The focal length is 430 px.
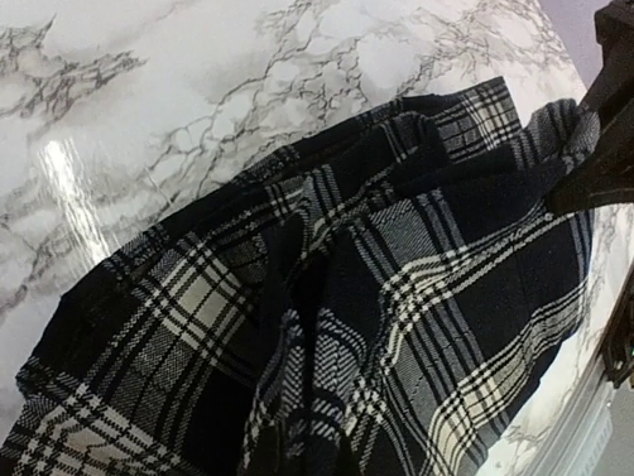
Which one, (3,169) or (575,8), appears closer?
(3,169)

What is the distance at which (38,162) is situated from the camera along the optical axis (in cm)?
16.1

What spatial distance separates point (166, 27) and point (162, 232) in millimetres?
117

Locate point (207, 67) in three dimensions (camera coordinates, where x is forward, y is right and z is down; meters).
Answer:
(0.213, -0.059, -0.092)

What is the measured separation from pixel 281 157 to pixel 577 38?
1.747ft

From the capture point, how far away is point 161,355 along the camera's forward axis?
0.496ft

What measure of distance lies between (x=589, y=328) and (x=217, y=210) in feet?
1.286

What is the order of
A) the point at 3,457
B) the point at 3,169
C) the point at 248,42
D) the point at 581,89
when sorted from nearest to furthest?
1. the point at 3,457
2. the point at 3,169
3. the point at 248,42
4. the point at 581,89

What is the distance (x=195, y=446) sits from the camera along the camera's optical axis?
5.84 inches

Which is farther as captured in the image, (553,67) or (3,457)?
(553,67)

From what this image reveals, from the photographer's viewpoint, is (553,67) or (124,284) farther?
(553,67)

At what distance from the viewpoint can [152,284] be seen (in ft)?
0.530

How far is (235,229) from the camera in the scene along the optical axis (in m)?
0.185

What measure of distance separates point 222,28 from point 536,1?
0.491 m

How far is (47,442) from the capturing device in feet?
0.431

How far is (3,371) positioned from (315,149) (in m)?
0.190

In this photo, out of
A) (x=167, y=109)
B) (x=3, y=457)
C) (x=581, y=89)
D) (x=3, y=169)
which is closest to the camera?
(x=3, y=457)

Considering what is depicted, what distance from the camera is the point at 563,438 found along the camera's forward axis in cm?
32.8

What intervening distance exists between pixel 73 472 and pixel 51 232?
0.102 metres

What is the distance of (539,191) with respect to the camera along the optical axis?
0.143 meters

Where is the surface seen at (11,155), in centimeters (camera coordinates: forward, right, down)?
(15.5, -13.7, -3.6)

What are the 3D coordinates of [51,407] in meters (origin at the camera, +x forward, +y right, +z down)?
(0.134, -0.102, 0.067)

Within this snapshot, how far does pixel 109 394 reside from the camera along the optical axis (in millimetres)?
139
